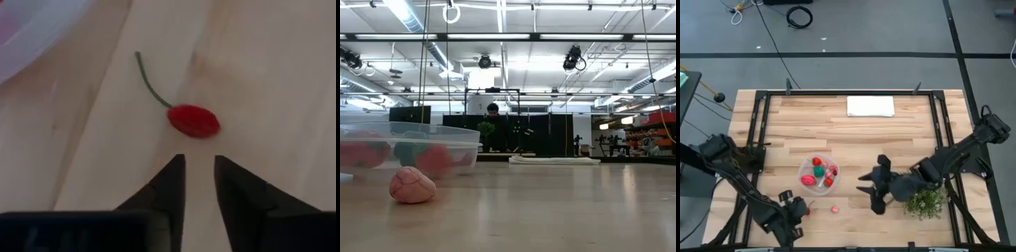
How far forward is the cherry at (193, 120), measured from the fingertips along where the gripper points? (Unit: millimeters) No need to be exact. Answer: Around 38 millimeters
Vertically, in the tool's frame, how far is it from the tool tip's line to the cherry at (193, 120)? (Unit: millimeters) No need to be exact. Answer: 11 millimeters up
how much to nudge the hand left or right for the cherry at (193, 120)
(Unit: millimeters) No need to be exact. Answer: 2 millimeters to the left
